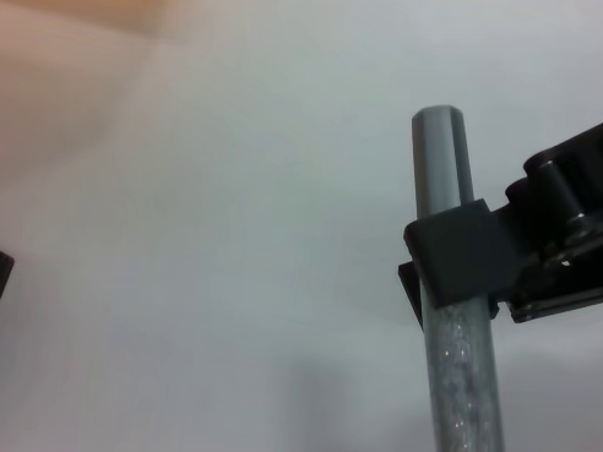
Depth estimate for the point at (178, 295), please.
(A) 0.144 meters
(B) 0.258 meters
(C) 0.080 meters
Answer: B
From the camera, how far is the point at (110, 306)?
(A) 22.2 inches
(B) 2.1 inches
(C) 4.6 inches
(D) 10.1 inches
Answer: D
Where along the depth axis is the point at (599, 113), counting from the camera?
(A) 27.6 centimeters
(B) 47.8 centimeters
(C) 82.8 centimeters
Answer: A
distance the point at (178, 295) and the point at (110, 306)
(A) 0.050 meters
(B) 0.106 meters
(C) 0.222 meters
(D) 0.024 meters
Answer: D
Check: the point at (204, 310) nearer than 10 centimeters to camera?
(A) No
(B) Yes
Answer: A
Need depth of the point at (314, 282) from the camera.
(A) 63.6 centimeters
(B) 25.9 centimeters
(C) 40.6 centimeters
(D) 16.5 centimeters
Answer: B
